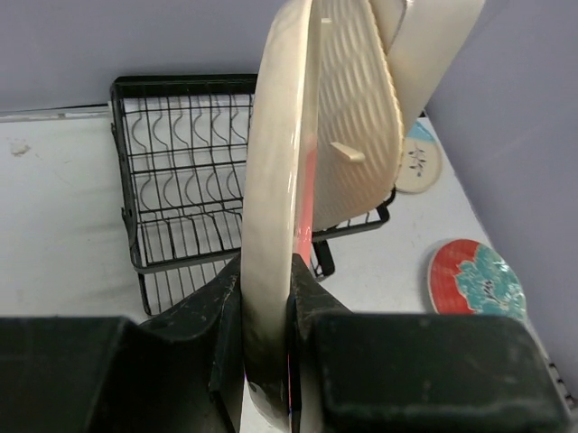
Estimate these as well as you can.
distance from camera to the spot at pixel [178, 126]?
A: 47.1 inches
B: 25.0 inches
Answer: B
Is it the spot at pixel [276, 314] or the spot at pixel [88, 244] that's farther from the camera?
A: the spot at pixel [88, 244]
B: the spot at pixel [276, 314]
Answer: A
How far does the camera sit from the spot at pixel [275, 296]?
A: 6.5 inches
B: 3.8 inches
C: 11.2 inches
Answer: B
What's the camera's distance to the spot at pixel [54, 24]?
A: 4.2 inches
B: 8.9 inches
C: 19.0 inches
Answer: C
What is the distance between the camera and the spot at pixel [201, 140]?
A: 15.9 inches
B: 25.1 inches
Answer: B
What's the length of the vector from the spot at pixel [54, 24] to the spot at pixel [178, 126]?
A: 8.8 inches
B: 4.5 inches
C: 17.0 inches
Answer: A
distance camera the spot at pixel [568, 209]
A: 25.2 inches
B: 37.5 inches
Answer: A
